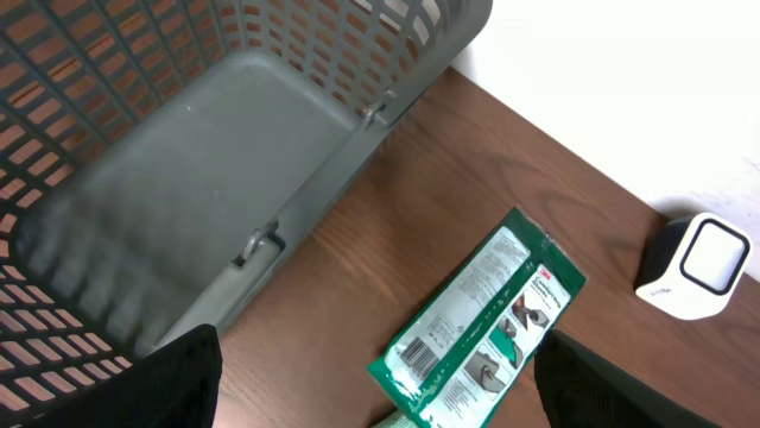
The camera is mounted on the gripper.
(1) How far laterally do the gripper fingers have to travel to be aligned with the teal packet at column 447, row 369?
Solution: Probably 7.1 centimeters right.
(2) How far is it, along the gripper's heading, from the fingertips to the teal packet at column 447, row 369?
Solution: Estimated 23.5 centimeters.
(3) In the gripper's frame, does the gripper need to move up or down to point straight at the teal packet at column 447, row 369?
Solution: It's down.
